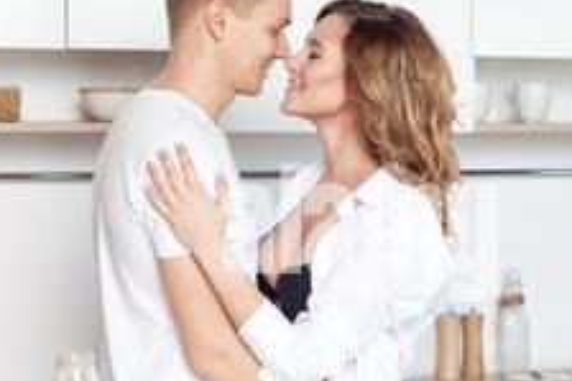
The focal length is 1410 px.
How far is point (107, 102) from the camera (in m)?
3.22
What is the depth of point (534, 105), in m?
3.72
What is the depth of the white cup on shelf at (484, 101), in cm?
360.4
